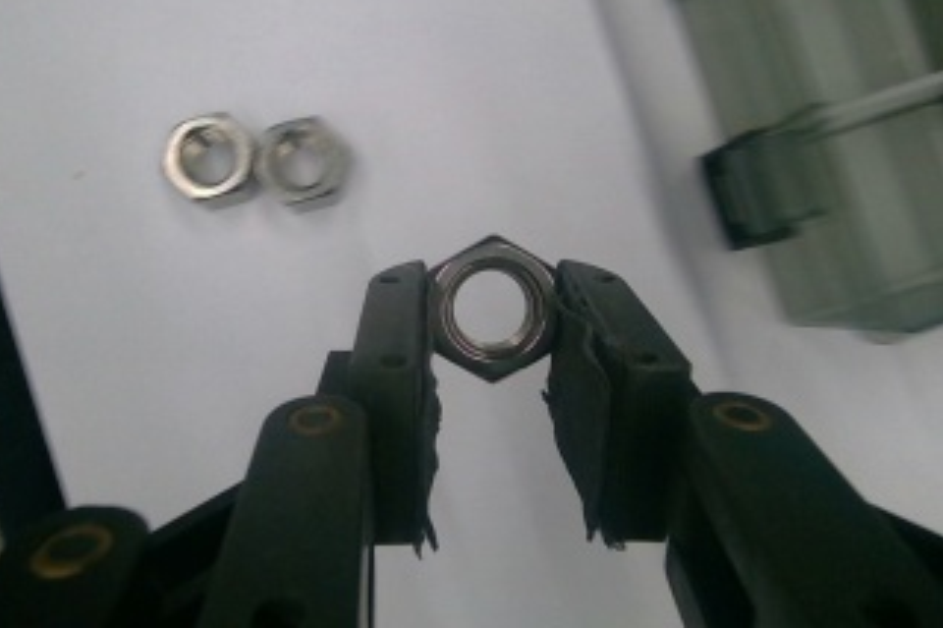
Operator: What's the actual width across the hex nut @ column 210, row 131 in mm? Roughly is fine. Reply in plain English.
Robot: Maybe 23 millimetres.
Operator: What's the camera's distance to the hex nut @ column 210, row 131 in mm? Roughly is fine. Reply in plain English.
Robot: The depth is 163 millimetres.
